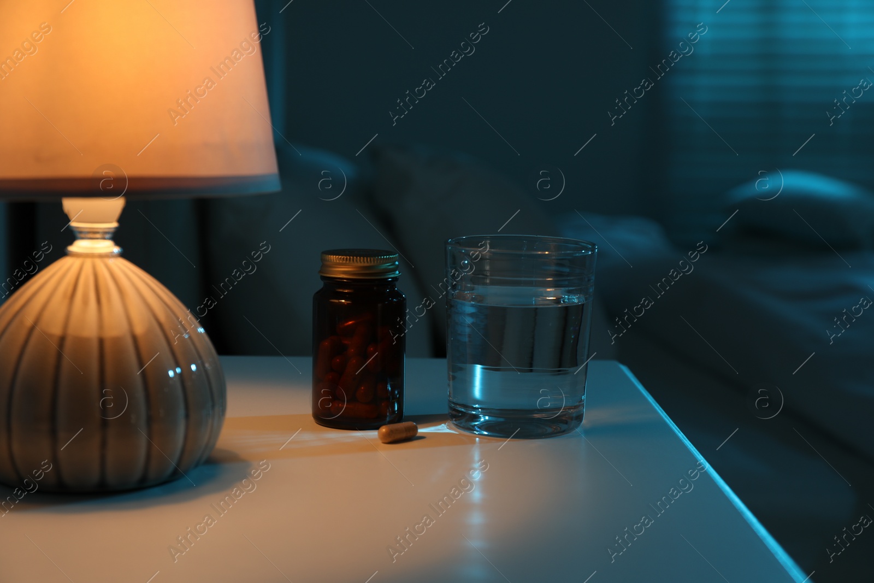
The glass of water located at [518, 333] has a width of 7cm.
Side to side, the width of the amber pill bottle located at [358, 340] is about 5cm.
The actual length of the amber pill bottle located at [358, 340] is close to 9cm.
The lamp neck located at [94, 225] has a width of 3cm.
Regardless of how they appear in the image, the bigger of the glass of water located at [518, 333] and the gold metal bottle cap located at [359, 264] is the glass of water.
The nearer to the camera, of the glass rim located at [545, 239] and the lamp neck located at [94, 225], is the lamp neck.
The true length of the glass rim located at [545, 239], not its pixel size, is 8cm.
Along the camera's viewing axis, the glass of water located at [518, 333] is 63cm out.
